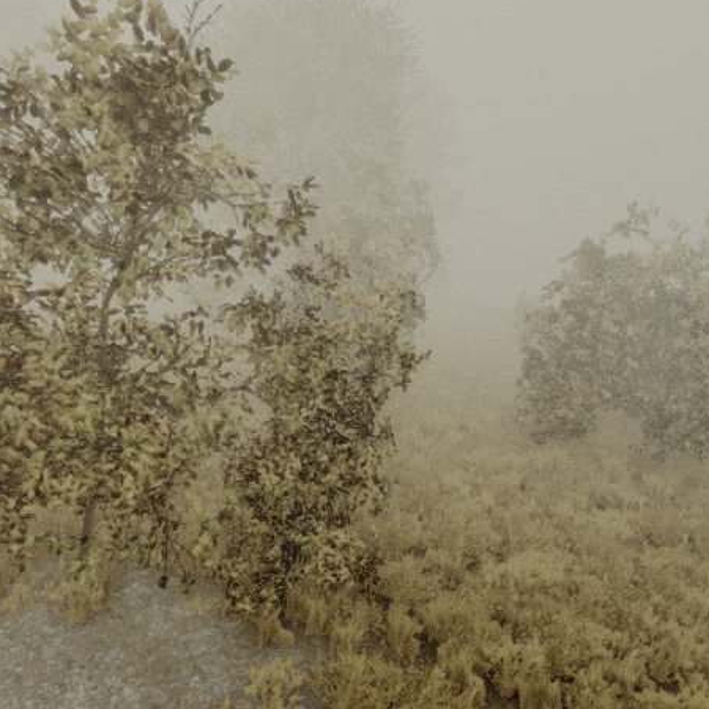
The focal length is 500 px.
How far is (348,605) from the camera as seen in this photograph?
5486 mm

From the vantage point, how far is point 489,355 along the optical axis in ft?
75.7

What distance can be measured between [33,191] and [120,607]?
4128 millimetres

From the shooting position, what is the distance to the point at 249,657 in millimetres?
4673

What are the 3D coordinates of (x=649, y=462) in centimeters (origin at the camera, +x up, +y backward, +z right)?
(-240, -1078, 639)

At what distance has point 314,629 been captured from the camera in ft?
17.2

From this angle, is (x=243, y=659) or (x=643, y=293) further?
(x=643, y=293)

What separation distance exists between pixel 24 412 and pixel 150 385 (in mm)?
1331

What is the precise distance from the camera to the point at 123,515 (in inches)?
171

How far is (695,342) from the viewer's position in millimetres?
9879

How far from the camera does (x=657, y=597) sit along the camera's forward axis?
6032 millimetres

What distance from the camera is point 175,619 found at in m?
5.05

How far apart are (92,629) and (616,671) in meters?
5.50

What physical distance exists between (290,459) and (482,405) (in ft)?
35.0

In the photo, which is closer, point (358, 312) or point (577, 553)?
point (577, 553)

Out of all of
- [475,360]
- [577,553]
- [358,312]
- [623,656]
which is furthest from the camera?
[475,360]

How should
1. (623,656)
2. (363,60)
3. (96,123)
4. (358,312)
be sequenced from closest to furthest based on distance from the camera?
(96,123) < (623,656) < (358,312) < (363,60)

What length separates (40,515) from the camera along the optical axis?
19.4 feet

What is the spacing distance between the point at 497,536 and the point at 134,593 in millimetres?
4894

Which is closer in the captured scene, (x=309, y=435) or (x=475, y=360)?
(x=309, y=435)

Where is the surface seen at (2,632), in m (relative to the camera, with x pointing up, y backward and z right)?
(-2.72, -4.59, -3.42)

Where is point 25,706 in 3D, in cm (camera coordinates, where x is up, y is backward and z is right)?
(-294, -387, -274)
